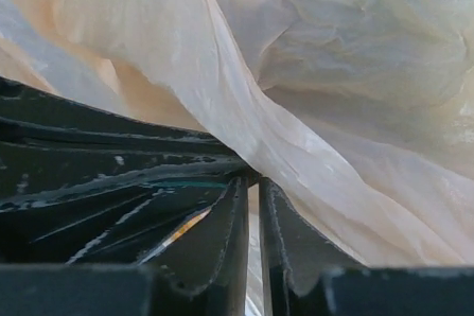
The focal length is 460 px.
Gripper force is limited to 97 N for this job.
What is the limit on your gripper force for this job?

My gripper force is limited to 97 N for this job.

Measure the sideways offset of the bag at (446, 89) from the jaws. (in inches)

3 right

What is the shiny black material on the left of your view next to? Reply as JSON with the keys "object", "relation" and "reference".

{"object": "shiny black material", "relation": "next to", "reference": "pale translucent plastic"}

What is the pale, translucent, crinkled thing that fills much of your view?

It is a thin sheet of plastic that looks like a plastic bag.

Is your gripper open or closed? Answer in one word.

Closed

